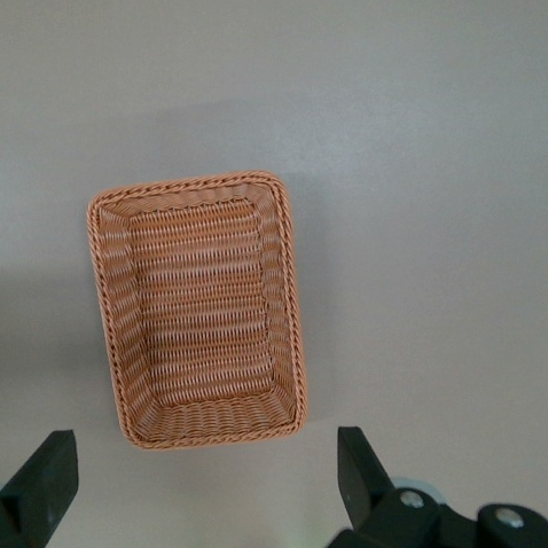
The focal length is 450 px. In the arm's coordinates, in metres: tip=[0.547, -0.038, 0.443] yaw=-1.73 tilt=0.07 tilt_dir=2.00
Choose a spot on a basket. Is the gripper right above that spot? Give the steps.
Basket: pixel (198, 307)
Going straight down, the gripper lands at: (243, 269)
Offset right in the picture ≈ -0.060 m
Offset up in the picture ≈ -0.053 m
Picture right, in the arm's axes = (cos(yaw), sin(yaw)) = (cos(-1.73), sin(-1.73)) = (-0.159, -0.987)
Picture up, in the arm's axes = (-sin(yaw), cos(yaw)) = (0.987, -0.159)
Move = offset right · picture right + offset up · picture up = -0.060 · (-0.159, -0.987) + (-0.053) · (0.987, -0.159) = (-0.043, 0.068) m
New position = tip + move = (0.547, -0.038) + (-0.043, 0.068) = (0.504, 0.030) m
Distance to move = √((-0.043)² + 0.068²) = 0.080 m
Lined up (within 0.02 m)? 0.080 ≥ 0.02, so no
